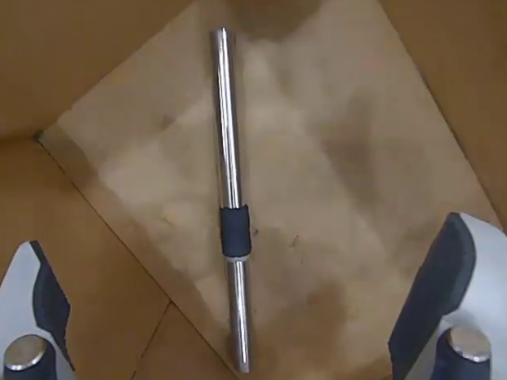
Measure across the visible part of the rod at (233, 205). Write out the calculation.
True size ≈ 23.3 cm
Edge pixels: (223, 27), (244, 373)
Apparent size = sqrt((244 - 223)^2 + (373 - 27)^2) = 347 px
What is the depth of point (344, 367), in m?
0.300
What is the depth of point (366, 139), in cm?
24.9
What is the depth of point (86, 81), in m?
0.228
